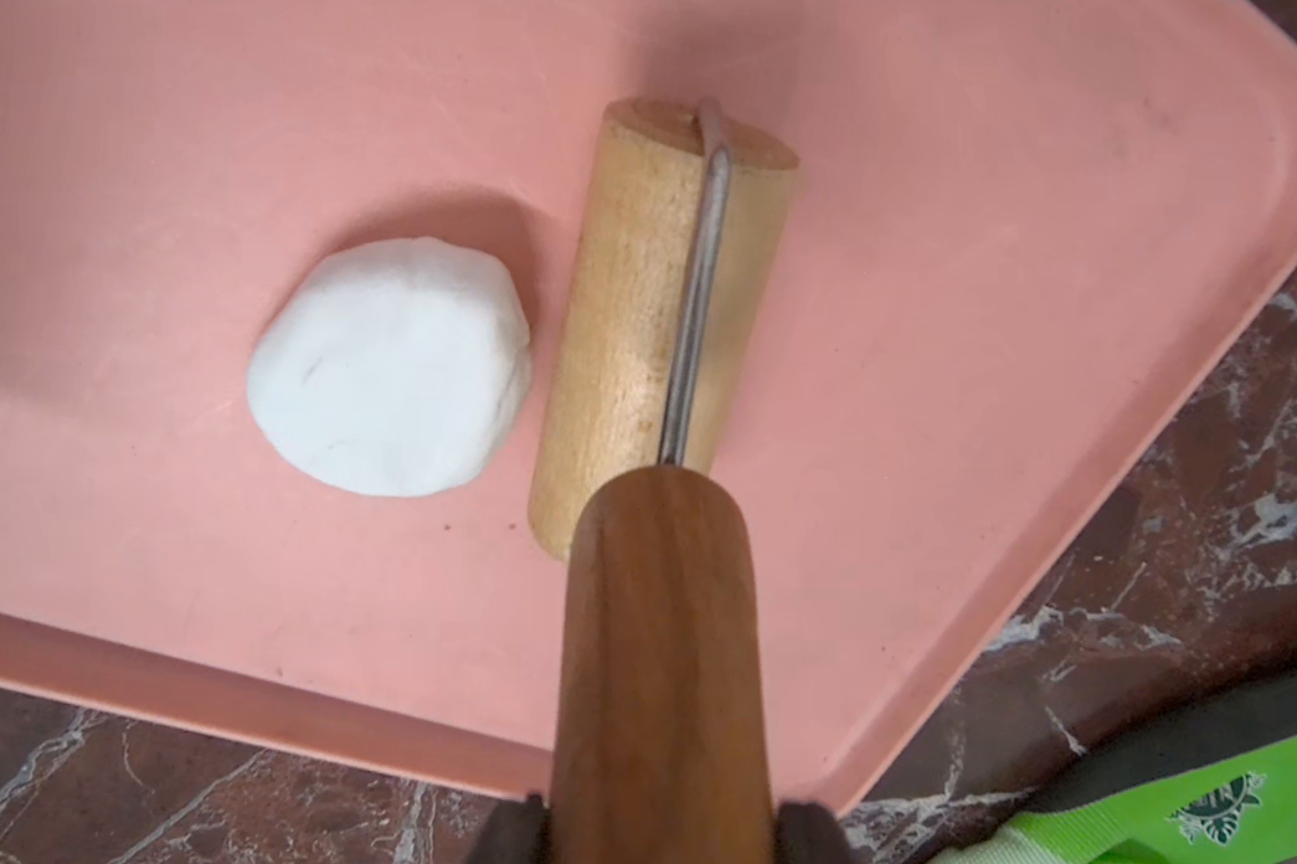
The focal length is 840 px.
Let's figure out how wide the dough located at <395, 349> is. Somewhere near 0.061 m.
